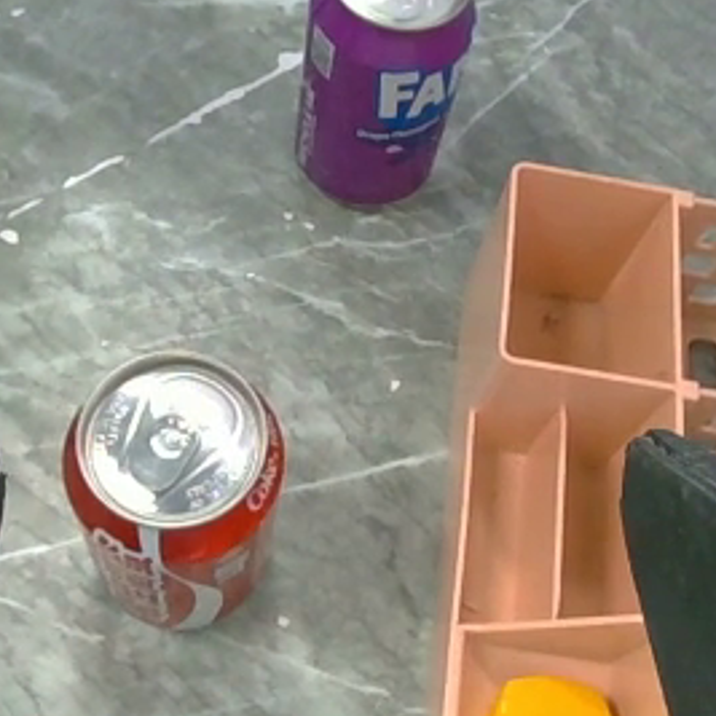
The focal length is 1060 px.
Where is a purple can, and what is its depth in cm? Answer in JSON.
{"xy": [392, 12], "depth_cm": 38.8}
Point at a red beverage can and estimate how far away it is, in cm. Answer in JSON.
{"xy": [172, 454], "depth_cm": 29.9}
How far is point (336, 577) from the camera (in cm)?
40.3
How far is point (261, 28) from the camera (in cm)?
52.6
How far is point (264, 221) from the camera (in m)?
0.473
